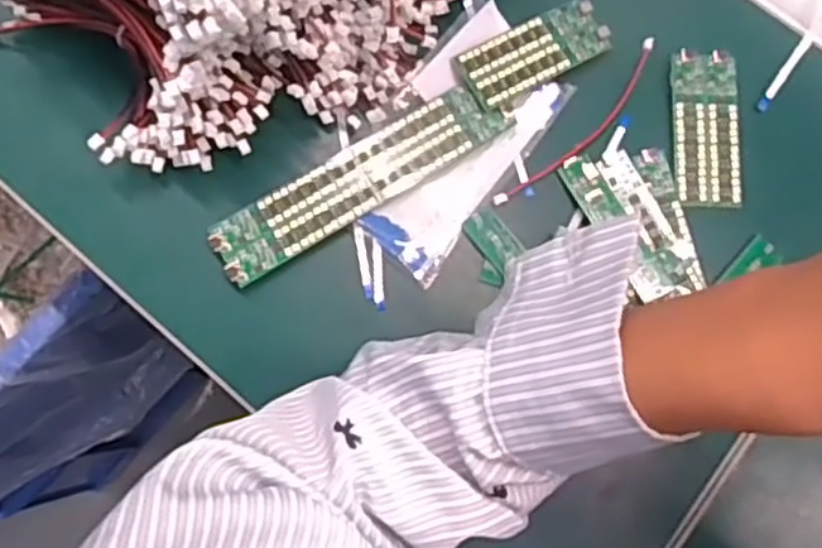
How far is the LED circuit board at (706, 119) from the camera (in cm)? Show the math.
Edges: (703, 52), (709, 208)
True span ≈ 8.4 cm
Apparent span = √((709 − 703)² + (208 − 52)²) = 156 px
Focal length ≈ 830 px
Depth = focal length × true span / apparent span = 830 × 8.4 / 156 = 44.7 cm
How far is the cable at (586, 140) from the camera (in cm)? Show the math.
Edges: (654, 41), (495, 206)
True span ≈ 12.5 cm
Apparent span = √((654 − 495)² + (206 − 41)²) = 229 px
Depth = focal length × true span / apparent span = 830 × 12.5 / 229 = 45.3 cm
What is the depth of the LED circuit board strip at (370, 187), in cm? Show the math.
Edges: (225, 274), (499, 110)
True span ≈ 16.8 cm
Apparent span = √((499 − 225)² + (274 − 110)²) = 319 px
Depth = focal length × true span / apparent span = 830 × 16.8 / 319 = 43.7 cm
